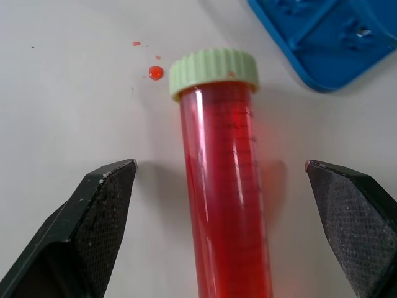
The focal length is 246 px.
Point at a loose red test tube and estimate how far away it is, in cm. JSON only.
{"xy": [225, 204], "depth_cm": 8.7}
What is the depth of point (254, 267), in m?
0.087
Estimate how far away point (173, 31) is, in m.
0.120
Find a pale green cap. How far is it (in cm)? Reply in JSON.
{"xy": [213, 71], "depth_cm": 8.7}
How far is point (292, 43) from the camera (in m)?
0.120
